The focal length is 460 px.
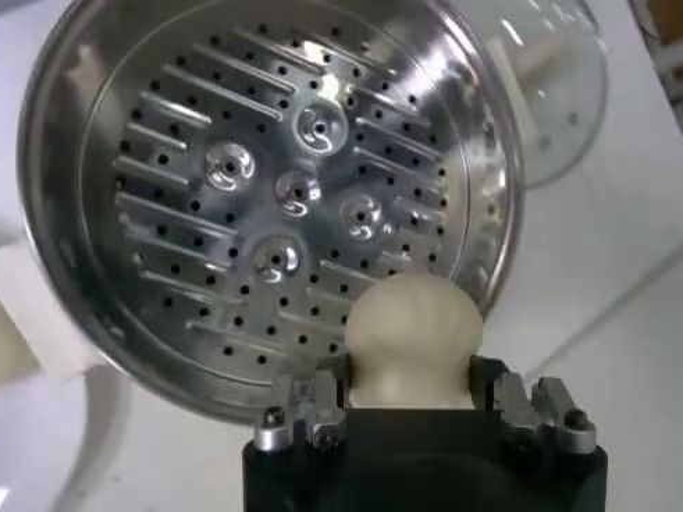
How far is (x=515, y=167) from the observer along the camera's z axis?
11.84 inches

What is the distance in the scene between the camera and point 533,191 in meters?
0.540

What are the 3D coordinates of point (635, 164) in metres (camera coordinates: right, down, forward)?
(0.394, -0.123, 0.572)

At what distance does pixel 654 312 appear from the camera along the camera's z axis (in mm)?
585

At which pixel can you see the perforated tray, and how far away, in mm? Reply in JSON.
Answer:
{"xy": [271, 209], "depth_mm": 316}

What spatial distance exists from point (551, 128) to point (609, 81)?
0.113m

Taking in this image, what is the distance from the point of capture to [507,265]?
0.302 m

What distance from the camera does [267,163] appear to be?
31.5cm

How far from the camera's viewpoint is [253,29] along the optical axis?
0.308 m

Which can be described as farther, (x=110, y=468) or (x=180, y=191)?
(x=110, y=468)

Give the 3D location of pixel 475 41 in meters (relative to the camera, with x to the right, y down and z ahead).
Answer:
(0.088, -0.141, 0.291)

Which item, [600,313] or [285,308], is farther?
[600,313]

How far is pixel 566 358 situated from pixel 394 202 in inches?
15.40

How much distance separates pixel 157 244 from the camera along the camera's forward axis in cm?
30.0

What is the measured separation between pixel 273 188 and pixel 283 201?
1.1 centimetres

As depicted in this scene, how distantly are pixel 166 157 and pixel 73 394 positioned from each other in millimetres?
273

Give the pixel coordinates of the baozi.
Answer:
(411, 338)

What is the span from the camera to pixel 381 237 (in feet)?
1.083

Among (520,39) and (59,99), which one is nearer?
(59,99)
